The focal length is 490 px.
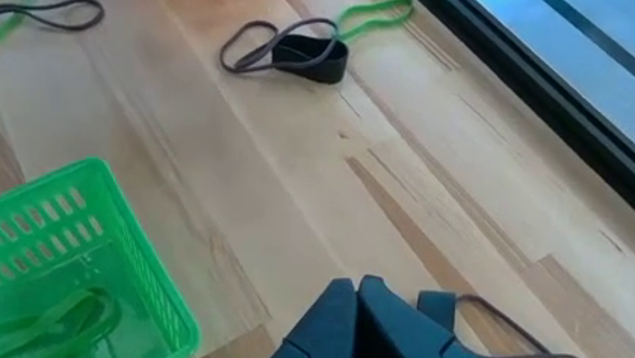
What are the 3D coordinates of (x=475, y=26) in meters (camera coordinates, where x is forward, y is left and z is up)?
(0.371, -0.116, 0.112)

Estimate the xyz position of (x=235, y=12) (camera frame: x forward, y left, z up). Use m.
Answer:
(0.389, 0.064, 0.128)

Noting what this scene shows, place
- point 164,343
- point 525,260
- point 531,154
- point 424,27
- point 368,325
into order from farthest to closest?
point 424,27 → point 531,154 → point 525,260 → point 164,343 → point 368,325

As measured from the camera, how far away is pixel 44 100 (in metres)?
0.329

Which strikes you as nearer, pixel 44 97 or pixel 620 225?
pixel 620 225

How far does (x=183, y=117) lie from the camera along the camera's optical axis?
32.9 centimetres

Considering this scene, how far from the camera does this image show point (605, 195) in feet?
1.027

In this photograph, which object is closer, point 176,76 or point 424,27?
point 176,76

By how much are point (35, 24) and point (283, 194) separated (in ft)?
0.770

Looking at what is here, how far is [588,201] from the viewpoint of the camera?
0.309 metres

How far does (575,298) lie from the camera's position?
0.273 meters

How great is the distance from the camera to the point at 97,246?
0.882ft

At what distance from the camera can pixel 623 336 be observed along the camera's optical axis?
0.861 ft

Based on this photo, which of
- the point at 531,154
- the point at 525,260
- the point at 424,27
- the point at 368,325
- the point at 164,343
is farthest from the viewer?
the point at 424,27

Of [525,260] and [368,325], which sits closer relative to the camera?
[368,325]

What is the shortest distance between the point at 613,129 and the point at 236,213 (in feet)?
0.818

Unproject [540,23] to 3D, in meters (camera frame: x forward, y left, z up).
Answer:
(1.760, -0.780, 0.542)

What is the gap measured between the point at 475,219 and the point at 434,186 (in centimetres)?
3.2

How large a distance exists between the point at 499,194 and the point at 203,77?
0.214 meters

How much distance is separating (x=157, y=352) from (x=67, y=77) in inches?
8.24

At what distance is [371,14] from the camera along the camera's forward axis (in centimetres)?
39.6

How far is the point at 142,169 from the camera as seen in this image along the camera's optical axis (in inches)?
11.96
